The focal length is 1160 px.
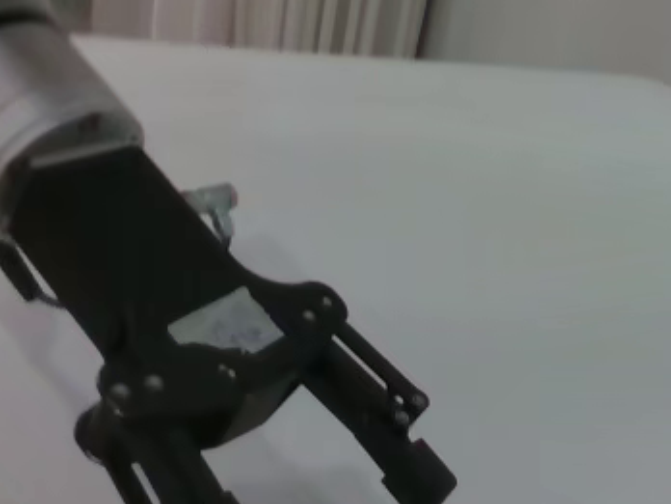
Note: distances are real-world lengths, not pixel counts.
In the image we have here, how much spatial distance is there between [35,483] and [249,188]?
0.678ft

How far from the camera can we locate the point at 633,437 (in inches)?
19.61

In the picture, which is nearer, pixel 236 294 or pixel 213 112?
pixel 236 294

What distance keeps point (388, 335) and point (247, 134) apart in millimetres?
165

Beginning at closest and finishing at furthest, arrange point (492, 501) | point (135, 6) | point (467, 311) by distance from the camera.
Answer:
point (492, 501), point (467, 311), point (135, 6)

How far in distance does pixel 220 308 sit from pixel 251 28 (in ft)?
4.772

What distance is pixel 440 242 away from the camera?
58.5cm

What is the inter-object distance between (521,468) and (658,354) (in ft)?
0.364

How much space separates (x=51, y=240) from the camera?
1.105 feet

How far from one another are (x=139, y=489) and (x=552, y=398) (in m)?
0.246

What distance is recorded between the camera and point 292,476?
453mm

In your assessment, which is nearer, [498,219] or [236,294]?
[236,294]

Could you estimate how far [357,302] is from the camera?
1.766 feet

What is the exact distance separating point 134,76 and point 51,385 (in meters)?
0.241

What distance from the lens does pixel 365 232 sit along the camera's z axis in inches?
22.86

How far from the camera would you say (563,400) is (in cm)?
50.9

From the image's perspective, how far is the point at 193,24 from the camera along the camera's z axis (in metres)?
1.702

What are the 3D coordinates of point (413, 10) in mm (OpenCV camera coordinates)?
(119, -370, 1776)

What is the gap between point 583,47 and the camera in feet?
4.140

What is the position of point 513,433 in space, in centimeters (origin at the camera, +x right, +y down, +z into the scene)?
(7.5, 7.6, 48.9)

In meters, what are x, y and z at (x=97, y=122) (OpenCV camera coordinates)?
(-0.070, -0.038, 0.353)

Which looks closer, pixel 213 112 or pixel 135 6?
pixel 213 112

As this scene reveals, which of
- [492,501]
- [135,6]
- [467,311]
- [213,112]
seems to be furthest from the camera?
[135,6]
